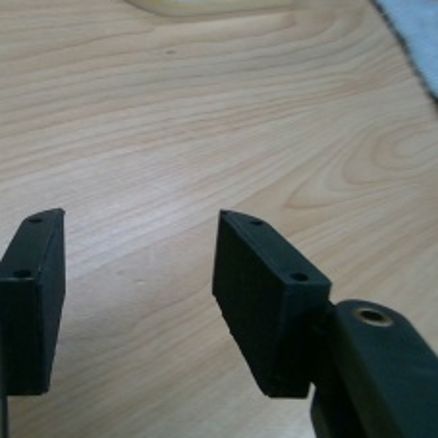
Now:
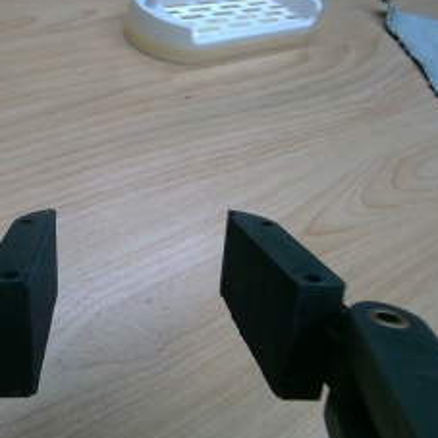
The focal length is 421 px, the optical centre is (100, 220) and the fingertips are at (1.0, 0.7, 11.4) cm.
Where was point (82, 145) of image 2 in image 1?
[53, 96]
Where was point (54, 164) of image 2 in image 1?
[21, 116]
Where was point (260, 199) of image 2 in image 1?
[241, 168]
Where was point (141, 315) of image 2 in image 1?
[113, 288]
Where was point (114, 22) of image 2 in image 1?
out of view
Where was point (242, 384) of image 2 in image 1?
[216, 365]
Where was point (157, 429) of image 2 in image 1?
[126, 413]
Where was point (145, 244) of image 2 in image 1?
[119, 209]
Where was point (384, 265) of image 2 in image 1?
[362, 243]
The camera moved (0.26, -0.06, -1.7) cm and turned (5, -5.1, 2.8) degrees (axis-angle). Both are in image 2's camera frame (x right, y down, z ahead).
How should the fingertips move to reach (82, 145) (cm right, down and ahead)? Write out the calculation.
Same point in image 1: (53, 96)
Lens distortion: small
Corrected for the turn = (53, 96) rotated by (-5, 5.1, -2.8) degrees = (86, 137)
Parallax in y = 137 - 145 = -8 px, too small to triangulate
Depth ≈ 20.5 cm
Right of the camera = (x - centre x) · depth / focal length = (82 - 100) · 20.5 / 421 = -0.9 cm
Down from the camera = (y - centre y) · depth / focal length = (145 - 220) · 20.5 / 421 = -3.7 cm
Offset = (right, down, depth) - fingertips = (-0.9, -3.7, 20.5) - (1.0, 0.7, 11.4) = (-1.9, -4.4, 9.1) cm
Between the fingers? no
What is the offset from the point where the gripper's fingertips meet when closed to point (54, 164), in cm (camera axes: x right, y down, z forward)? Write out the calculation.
Same point in image 1: (21, 116)
Lens distortion: small
Corrected for the turn = (21, 116) rotated by (-5, 5.1, -2.8) degrees = (56, 158)
Parallax in y = 158 - 164 = -6 px, too small to triangulate
Depth ≈ 19.4 cm
Right of the camera = (x - centre x) · depth / focal length = (54 - 100) · 19.4 / 421 = -2.1 cm
Down from the camera = (y - centre y) · depth / focal length = (164 - 220) · 19.4 / 421 = -2.6 cm
Offset = (right, down, depth) - fingertips = (-2.1, -2.6, 19.4) - (1.0, 0.7, 11.4) = (-3.1, -3.3, 8.0) cm
Between the fingers? no
